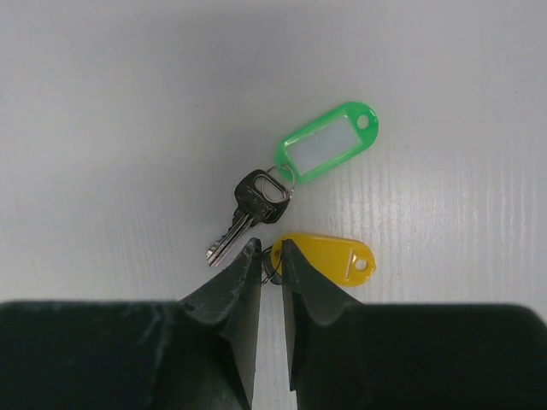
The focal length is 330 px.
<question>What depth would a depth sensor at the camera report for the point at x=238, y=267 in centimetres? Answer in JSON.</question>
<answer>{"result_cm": 10.6}</answer>
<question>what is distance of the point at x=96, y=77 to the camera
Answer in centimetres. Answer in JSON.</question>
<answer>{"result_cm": 15.2}</answer>
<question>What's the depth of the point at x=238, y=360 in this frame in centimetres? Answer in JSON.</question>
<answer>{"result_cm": 6.2}</answer>
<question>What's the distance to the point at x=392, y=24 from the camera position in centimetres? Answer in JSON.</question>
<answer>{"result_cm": 14.1}</answer>
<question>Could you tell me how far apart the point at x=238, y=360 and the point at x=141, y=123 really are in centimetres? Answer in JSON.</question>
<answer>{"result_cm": 12.7}</answer>
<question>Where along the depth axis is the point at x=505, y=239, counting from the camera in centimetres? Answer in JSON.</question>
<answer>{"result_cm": 15.2}</answer>
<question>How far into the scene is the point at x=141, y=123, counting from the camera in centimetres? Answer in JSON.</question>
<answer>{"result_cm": 15.4}</answer>
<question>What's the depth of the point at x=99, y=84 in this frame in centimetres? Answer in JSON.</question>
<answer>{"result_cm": 15.3}</answer>
